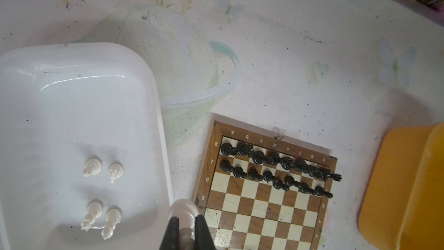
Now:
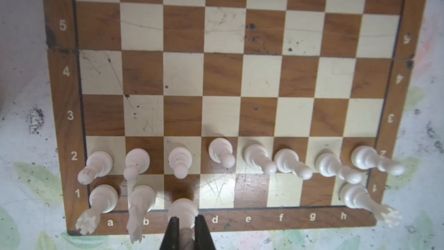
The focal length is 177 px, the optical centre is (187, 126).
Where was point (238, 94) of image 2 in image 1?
[260, 234]
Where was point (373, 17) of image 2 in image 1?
[309, 211]
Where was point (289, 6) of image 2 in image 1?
[282, 203]
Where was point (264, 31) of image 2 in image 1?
[273, 211]
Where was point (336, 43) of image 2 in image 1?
[296, 219]
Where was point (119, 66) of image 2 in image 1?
[219, 216]
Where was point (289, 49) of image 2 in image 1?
[280, 219]
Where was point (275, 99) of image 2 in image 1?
[273, 238]
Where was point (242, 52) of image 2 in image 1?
[264, 217]
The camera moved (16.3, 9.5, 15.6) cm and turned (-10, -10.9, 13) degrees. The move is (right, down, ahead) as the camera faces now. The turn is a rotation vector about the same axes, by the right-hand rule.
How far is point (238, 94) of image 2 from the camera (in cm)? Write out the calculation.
Same point in image 1: (260, 234)
Lens distortion: small, but non-square pixels can throw off triangulation
Estimated depth: about 11.7 cm
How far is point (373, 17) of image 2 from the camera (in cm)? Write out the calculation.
Same point in image 1: (309, 211)
Lens distortion: small, but non-square pixels can throw off triangulation
Estimated depth: about 11.4 cm
